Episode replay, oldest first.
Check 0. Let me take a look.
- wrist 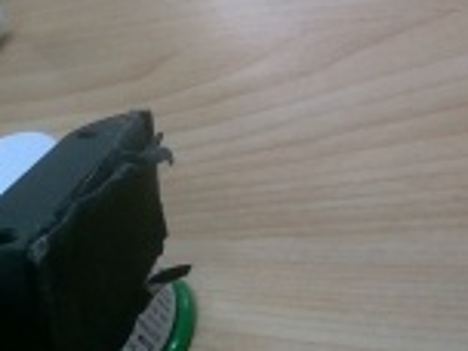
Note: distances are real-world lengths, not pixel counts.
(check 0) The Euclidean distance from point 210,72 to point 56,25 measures 0.122 meters.
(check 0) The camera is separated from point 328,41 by 0.216 meters.
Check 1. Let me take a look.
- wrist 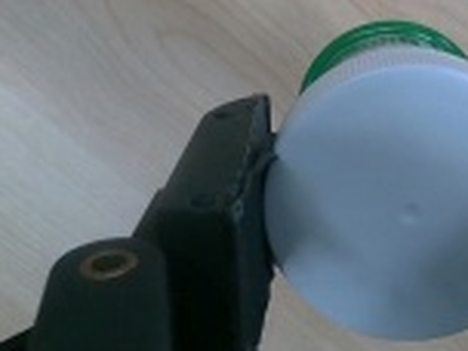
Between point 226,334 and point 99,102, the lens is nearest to point 226,334.
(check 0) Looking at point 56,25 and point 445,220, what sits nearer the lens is point 445,220.
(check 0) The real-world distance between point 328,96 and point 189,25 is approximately 0.092 meters.
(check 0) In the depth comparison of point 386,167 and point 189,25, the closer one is point 386,167.
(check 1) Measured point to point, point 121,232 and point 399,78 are 0.164 meters apart.
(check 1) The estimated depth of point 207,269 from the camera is 0.077 meters.
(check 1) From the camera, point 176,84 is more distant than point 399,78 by 0.132 meters.
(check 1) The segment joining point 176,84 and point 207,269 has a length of 0.142 meters.
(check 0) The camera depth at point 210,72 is 0.236 meters.
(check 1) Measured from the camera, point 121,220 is 0.231 meters away.
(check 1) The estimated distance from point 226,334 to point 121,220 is 0.156 meters.
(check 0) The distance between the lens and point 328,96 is 0.196 meters.
